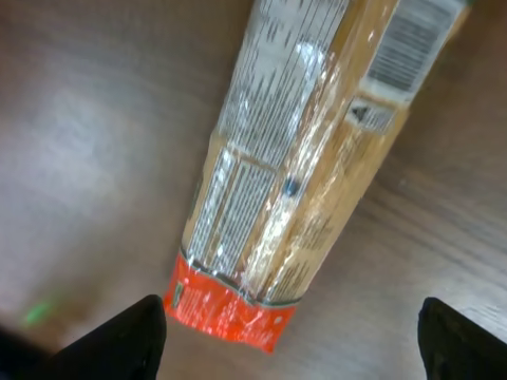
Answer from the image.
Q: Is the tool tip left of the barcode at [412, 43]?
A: Yes.
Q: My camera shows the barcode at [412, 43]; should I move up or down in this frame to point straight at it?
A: Up.
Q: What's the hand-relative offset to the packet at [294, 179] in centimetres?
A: Right: 0.1 cm, up: 0.3 cm and forward: 8.7 cm.
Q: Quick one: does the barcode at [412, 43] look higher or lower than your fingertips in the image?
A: Higher.
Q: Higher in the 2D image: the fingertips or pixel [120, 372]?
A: The fingertips.
